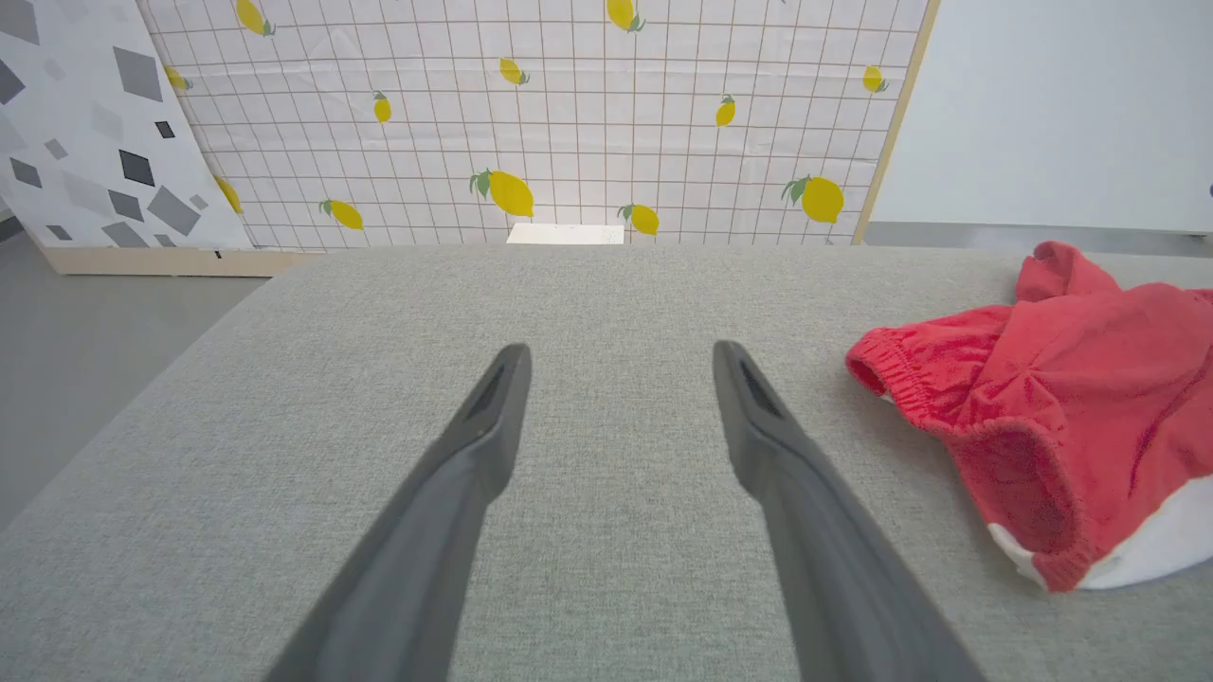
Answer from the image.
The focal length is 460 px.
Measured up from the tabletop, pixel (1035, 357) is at 1.5 inches.
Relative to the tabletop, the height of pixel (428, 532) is 5.0 inches.
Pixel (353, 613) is 5.1 inches above the tabletop.
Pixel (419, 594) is 4.9 inches above the tabletop.
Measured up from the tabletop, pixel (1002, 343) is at 1.5 inches.
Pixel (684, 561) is 0.0 inches above the tabletop.
